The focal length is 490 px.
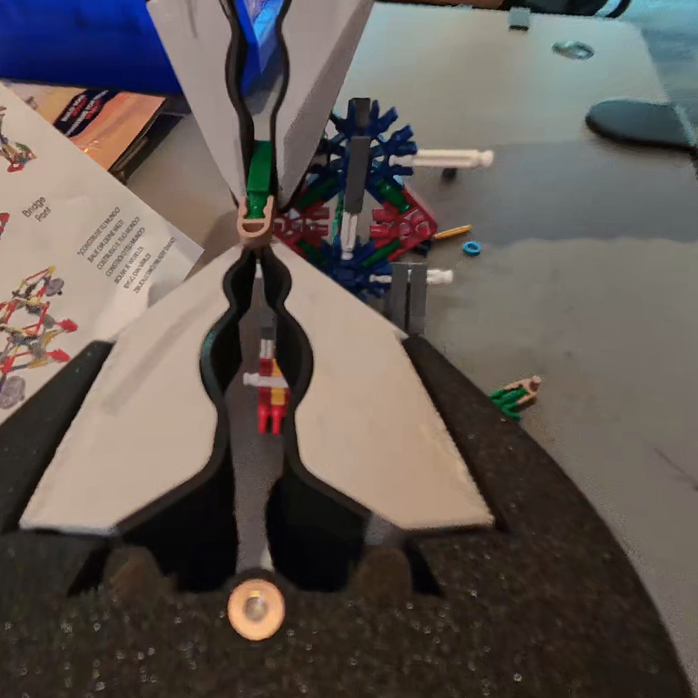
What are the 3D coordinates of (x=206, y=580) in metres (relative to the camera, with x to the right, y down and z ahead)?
(-0.059, 0.089, 0.195)

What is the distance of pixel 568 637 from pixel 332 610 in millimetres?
26

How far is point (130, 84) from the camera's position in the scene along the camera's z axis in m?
0.380

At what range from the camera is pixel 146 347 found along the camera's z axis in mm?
88

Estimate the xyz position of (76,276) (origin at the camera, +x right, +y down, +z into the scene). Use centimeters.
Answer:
(-9.0, -2.5, 14.4)

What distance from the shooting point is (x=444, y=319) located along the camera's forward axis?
28.0cm

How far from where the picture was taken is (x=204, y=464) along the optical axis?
0.230 ft

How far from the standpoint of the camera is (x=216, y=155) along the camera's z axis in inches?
5.46

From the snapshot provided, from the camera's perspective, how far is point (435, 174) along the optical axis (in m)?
0.351

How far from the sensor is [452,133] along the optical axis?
1.248ft

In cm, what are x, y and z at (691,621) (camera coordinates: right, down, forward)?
(12.0, 9.6, 21.5)

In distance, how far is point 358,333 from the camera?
0.099 metres

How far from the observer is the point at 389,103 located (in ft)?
1.311
